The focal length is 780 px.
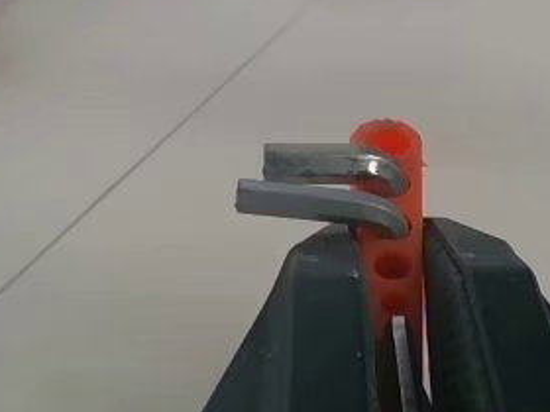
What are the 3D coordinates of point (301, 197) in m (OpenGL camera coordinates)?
(0.003, 0.001, -0.089)

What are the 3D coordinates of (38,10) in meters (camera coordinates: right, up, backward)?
(-0.161, 0.133, -0.534)

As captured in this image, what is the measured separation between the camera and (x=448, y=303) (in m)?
0.077

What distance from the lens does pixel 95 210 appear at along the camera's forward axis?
36.2 cm

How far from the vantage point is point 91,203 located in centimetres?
36.6

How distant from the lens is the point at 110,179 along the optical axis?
38.3 cm

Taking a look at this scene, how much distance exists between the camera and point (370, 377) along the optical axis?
6.7cm

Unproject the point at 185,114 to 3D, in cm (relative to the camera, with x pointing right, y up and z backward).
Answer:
(-4.9, 5.1, -43.5)

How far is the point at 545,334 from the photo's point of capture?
0.069m

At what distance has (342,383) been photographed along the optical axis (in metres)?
0.066

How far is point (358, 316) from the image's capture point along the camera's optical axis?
73 mm

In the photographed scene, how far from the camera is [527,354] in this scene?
67 millimetres
